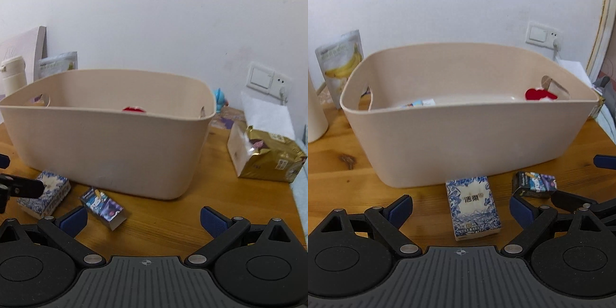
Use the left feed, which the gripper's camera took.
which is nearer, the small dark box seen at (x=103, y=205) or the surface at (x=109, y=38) small dark box seen at (x=103, y=205)
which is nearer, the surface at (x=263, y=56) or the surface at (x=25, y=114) surface at (x=25, y=114)
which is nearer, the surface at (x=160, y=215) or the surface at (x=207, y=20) surface at (x=160, y=215)
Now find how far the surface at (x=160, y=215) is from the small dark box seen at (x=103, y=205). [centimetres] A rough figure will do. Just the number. 7
